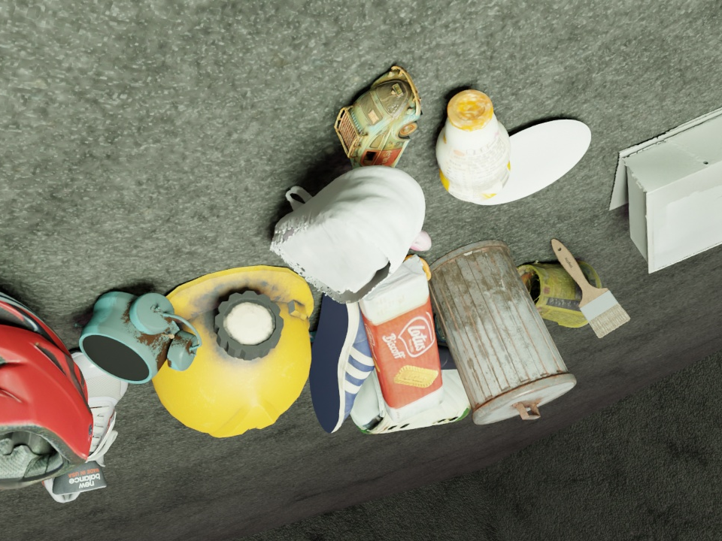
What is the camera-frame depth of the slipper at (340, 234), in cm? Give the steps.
Edges: (271, 238), (429, 238)
True size parallel to the image plane ≈ 13.1 cm
Size in the image = 429 - 271 = 158 px
Focal length ≈ 690 px
Distance = focal length * true size / size in the image = 690 * 13.1 / 158 = 57.2 cm
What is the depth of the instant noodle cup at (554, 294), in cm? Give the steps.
Edges: (525, 286), (602, 286)
True size parallel to the image plane ≈ 11.0 cm
Size in the image = 602 - 525 = 77 px
Distance = focal length * true size / size in the image = 690 * 11.0 / 77 = 98.6 cm
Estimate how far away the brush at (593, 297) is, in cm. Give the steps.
Edges: (553, 238), (613, 330)
True size parallel to the image plane ≈ 14.2 cm
Size in the image = sqrt((613 - 553)^2 + (330 - 238)^2) = 110 px
Distance = focal length * true size / size in the image = 690 * 14.2 / 110 = 89.1 cm
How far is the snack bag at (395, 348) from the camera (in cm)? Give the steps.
Edges: (390, 273), (425, 410)
True size parallel to the image plane ≈ 16.3 cm
Size in the image = sqrt((425 - 390)^2 + (410 - 273)^2) = 141 px
Distance = focal length * true size / size in the image = 690 * 16.3 / 141 = 79.8 cm
